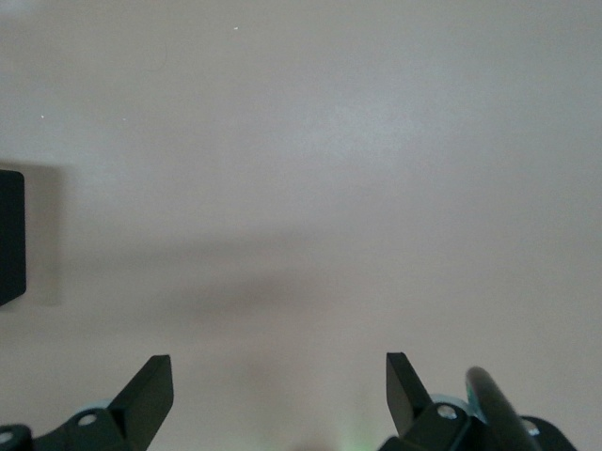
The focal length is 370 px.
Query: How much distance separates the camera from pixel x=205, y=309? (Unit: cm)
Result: Roughly 65.5cm from the viewpoint.
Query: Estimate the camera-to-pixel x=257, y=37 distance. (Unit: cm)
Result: It's roughly 58.7cm from the lens.
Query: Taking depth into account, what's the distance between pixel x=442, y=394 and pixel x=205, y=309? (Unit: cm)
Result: Approximately 46.0cm.
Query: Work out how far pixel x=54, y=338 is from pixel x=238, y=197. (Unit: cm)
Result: 44.0cm or so.
